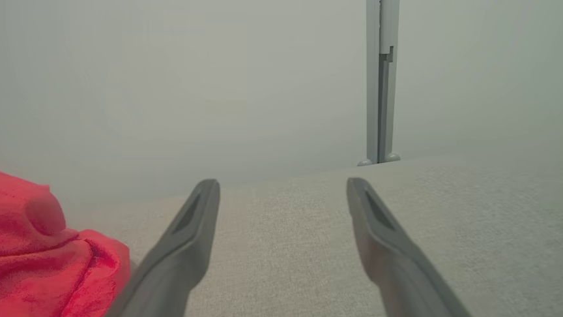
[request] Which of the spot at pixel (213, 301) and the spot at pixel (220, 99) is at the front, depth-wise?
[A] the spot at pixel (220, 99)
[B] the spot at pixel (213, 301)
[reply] [B]
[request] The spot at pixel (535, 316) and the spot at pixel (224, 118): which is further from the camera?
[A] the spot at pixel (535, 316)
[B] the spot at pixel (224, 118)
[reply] [B]
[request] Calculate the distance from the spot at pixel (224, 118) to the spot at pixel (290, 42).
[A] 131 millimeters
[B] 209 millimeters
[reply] [B]
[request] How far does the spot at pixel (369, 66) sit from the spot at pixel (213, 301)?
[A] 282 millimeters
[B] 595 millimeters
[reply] [B]
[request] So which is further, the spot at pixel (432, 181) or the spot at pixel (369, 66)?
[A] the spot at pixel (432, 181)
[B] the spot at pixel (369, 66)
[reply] [B]
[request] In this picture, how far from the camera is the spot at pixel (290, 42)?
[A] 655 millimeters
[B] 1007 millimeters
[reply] [A]
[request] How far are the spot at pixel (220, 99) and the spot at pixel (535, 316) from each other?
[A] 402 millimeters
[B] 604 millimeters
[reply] [B]
